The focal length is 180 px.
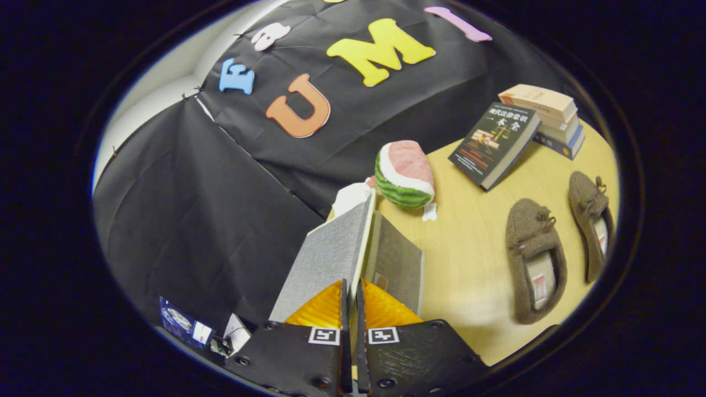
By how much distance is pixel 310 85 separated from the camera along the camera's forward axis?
61.0cm

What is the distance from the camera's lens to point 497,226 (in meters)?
0.266

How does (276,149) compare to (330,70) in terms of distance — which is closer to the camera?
(330,70)

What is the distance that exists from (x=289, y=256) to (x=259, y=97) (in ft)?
3.496

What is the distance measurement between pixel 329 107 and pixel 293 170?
0.456 meters

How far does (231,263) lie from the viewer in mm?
723

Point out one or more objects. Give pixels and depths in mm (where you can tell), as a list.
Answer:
- storage box (399,265)
- dark book (493,145): 317 mm
- watermelon-slice toy (405,173): 423 mm
- wooden table (469,259): 266 mm

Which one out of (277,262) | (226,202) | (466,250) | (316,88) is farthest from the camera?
(277,262)

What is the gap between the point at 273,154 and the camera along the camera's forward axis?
89.4 centimetres

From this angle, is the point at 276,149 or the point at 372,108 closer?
the point at 372,108

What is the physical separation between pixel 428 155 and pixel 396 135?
0.540 ft

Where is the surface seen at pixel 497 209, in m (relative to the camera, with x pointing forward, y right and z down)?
(0.293, 0.297, 0.020)

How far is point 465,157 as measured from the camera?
15.95 inches

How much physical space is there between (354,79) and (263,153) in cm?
68.6

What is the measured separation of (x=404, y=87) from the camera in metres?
0.534

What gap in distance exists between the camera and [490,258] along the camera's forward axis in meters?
0.233

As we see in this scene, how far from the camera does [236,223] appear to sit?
803 mm

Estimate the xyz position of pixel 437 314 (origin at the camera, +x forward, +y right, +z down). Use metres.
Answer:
(0.222, 0.138, 0.226)
